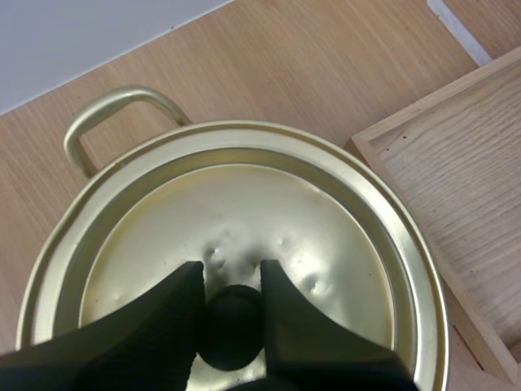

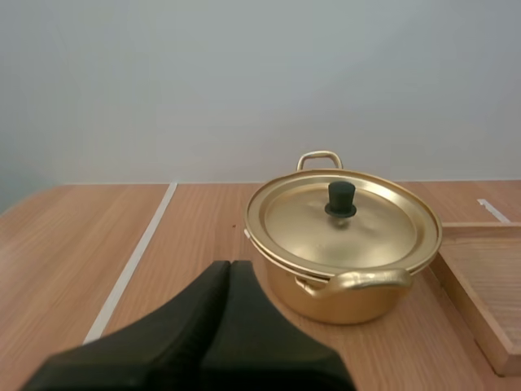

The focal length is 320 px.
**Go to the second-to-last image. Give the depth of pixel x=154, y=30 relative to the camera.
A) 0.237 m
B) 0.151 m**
A

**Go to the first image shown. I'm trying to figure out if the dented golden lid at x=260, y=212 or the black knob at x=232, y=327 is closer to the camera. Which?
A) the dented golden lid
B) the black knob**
B

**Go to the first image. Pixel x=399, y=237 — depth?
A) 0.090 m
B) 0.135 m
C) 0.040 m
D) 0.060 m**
B

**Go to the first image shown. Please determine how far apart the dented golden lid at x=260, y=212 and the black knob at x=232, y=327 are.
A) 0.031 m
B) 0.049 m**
B

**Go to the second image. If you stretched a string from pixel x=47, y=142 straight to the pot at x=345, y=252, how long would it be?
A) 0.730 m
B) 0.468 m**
B

